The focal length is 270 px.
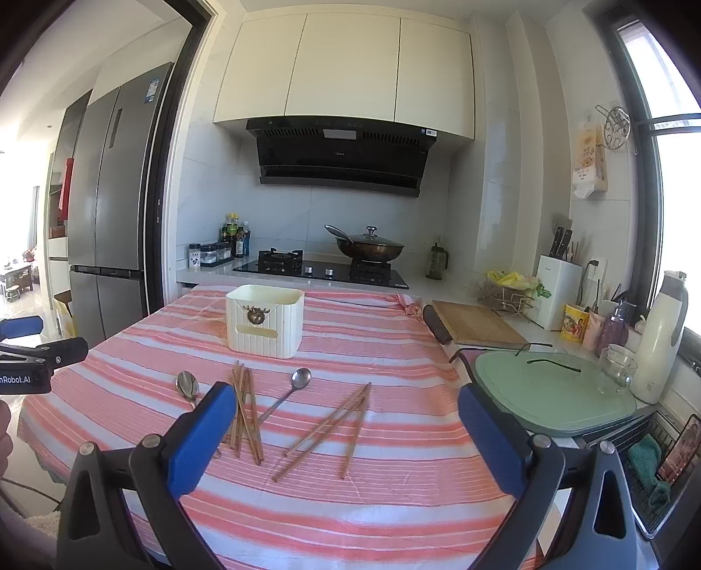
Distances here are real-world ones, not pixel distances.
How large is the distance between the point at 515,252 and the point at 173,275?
1454 millimetres

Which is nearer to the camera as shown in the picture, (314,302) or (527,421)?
(527,421)

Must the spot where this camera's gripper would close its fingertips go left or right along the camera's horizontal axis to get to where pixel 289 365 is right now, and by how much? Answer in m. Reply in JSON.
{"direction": "left", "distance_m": 0.118}

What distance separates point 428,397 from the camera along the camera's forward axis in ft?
1.53

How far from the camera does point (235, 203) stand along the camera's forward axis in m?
1.45

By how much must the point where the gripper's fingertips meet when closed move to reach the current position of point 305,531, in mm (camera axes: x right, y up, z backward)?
(-42, -194, -68)

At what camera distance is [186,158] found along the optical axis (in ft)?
2.88

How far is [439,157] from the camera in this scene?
1321 millimetres

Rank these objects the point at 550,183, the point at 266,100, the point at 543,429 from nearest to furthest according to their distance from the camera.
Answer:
the point at 543,429 < the point at 550,183 < the point at 266,100

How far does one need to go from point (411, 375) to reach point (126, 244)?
1272 millimetres

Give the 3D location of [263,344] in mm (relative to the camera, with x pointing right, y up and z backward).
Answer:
(-175, -89, -549)

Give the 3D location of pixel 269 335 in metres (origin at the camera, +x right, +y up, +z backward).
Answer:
(-0.159, -0.068, -0.543)

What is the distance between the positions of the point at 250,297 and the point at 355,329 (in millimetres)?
298

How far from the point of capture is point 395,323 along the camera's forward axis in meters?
0.83

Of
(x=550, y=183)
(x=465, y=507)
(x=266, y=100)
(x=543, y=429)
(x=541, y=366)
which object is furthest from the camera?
(x=266, y=100)

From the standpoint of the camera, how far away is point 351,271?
47.29 inches

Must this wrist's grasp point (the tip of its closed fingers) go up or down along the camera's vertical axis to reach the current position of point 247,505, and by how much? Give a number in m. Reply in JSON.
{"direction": "down", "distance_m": 0.185}

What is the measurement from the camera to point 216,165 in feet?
3.75

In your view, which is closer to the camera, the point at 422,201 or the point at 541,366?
the point at 541,366

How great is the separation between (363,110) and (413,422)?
3.855ft

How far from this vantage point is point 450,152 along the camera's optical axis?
1235 mm

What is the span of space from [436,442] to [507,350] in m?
0.30

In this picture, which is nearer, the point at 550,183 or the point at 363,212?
the point at 550,183

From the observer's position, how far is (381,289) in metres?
1.01

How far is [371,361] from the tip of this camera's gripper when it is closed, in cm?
46.9

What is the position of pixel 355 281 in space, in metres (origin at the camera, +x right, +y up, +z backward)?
(0.038, 0.089, -1.102)

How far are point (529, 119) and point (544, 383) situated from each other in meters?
1.07
